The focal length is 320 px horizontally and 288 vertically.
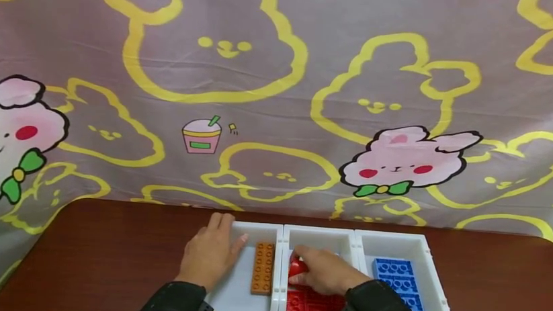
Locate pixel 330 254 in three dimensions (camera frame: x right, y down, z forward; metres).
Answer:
(0.080, 0.164, 0.474)

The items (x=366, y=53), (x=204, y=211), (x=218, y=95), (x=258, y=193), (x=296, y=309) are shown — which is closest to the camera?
(x=366, y=53)

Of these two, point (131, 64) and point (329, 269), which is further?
point (329, 269)

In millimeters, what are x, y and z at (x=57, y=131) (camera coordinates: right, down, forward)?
(-346, -41, 511)

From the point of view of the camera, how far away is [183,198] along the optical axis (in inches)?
25.28

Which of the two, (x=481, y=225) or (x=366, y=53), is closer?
(x=366, y=53)

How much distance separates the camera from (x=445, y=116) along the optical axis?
0.434 m

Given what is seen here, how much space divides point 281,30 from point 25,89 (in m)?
0.365

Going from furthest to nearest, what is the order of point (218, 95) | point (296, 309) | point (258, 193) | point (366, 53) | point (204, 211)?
1. point (204, 211)
2. point (258, 193)
3. point (296, 309)
4. point (218, 95)
5. point (366, 53)

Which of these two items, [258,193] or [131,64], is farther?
[258,193]

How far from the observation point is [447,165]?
1.696 ft

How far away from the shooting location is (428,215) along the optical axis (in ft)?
1.987

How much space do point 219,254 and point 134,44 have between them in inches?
12.58

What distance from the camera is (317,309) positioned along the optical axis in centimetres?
49.2

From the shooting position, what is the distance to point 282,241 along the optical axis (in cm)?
51.8

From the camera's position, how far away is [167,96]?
0.403m

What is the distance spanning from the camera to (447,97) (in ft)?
1.330

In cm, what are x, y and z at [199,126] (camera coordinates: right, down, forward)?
(-10.9, -4.5, 45.3)

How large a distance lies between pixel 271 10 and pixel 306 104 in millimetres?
136

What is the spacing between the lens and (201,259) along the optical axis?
44.7cm

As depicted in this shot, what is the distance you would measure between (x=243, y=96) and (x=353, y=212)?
0.358m

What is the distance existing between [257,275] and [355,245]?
0.561ft

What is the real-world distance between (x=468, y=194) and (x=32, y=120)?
2.314ft
